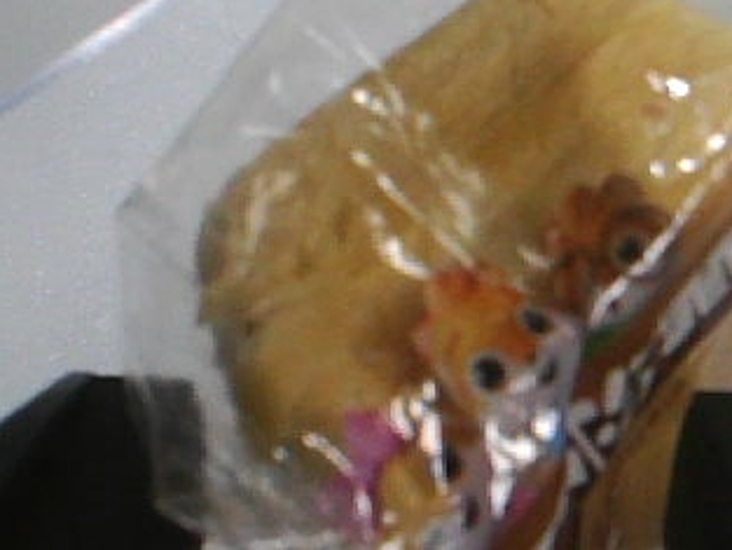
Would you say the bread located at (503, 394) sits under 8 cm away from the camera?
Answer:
no
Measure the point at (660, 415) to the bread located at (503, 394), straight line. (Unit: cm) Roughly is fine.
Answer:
2 cm
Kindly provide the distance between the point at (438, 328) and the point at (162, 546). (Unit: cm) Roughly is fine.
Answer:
3 cm
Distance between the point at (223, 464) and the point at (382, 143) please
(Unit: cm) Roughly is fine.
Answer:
3 cm
